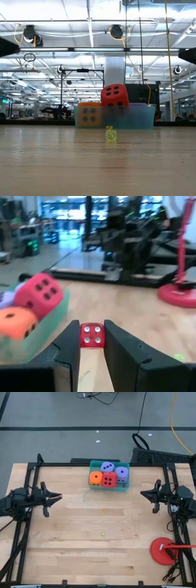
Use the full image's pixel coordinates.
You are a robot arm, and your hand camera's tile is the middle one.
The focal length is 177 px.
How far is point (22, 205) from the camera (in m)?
4.616
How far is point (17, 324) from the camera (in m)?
0.320
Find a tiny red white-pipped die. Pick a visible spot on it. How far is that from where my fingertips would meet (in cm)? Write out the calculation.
Where the fingertips would meet: at (91, 326), depth ≈ 11.0 cm
Tiny red white-pipped die: at (91, 334), depth ≈ 9.6 cm
Forward = object depth - fingertip depth = 9.6 - 11.0 = -1.4 cm
Right of the fingertips ≈ -0.1 cm
Down from the fingertips ≈ 0.2 cm
Straight-line distance = sqrt(forward^2 + right^2 + down^2) = sqrt((-1.4)^2 + (-0.1)^2 + 0.2^2) = 1.4 cm
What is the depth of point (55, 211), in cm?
501.0
